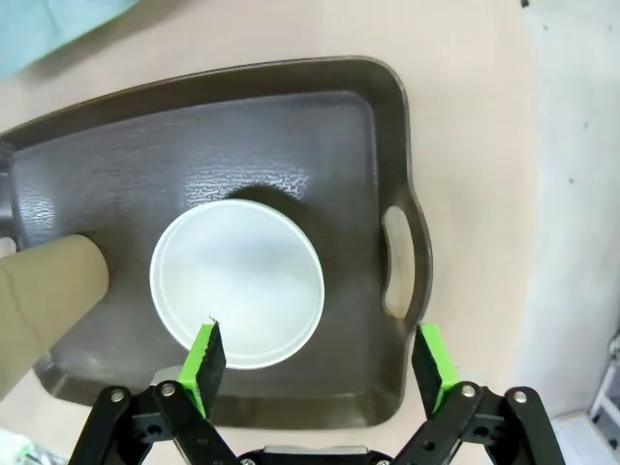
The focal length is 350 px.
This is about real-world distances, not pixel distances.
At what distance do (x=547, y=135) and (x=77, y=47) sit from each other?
1.40 m

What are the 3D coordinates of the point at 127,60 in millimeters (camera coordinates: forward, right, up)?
(229, -151, 144)

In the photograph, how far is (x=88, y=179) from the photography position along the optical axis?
0.813 ft

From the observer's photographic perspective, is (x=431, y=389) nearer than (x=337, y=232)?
Yes

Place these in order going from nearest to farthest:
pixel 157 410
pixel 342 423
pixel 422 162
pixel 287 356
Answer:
pixel 157 410
pixel 287 356
pixel 422 162
pixel 342 423

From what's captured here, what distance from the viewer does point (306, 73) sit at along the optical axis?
0.700ft

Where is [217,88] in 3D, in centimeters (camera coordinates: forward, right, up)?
(22.0, -6.7, 10.4)

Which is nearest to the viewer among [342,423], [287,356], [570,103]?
[287,356]

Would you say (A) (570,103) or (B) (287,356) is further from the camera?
(A) (570,103)

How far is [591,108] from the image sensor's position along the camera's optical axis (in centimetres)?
103.2

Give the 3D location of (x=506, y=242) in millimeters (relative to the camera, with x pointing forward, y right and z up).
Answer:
(260, 157, -2)

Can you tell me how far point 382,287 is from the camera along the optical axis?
26.4 centimetres

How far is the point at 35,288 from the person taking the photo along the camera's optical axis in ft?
0.58

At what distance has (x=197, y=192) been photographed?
24.9 cm

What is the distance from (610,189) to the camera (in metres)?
1.11

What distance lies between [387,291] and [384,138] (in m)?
0.11

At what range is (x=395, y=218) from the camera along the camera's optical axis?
0.24 meters

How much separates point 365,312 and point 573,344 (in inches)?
64.24

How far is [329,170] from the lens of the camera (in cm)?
24.5

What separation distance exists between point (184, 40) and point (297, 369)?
0.931 feet

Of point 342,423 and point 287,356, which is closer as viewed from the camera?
point 287,356

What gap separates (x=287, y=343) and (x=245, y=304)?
52 mm

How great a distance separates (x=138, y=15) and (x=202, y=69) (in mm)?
85
